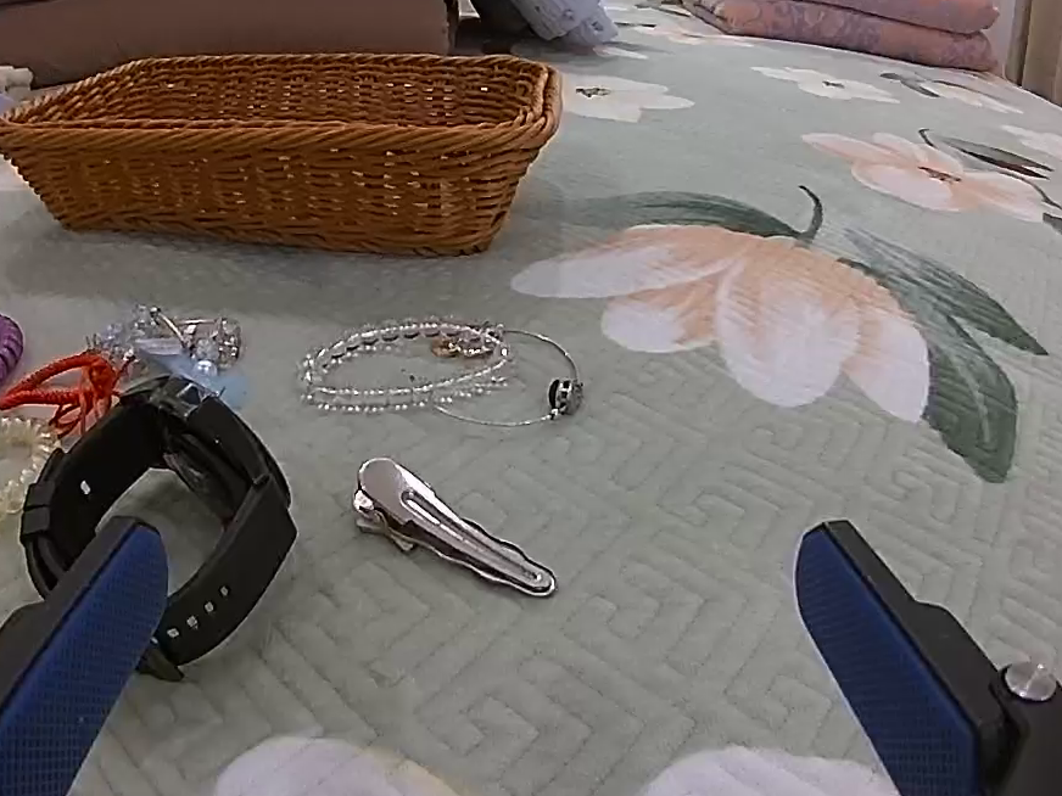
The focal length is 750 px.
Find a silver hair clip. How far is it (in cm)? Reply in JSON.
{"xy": [400, 508], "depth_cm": 18.1}
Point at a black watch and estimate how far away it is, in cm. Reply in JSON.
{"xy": [175, 425], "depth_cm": 16.3}
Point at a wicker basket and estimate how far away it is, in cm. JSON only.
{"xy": [311, 150], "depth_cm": 29.2}
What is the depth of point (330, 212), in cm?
32.2
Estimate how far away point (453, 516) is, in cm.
18.3
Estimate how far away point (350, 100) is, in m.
0.45
